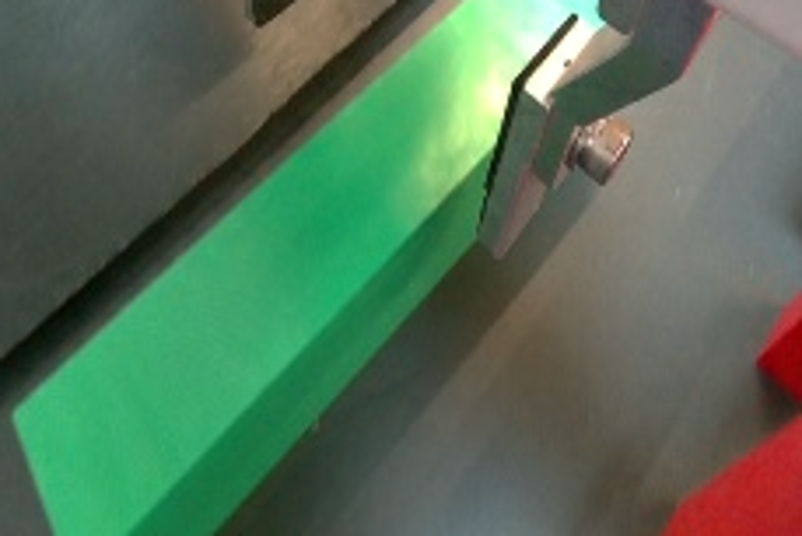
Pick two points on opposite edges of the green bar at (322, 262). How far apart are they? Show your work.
Real size ≈ 5.3 cm
Edge pixels: (249, 196), (395, 327)
Size in pixels = √((395 − 249)² + (327 − 196)²) = 196 px
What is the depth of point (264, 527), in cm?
14.8
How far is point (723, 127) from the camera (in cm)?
19.8
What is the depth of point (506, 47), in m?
0.17
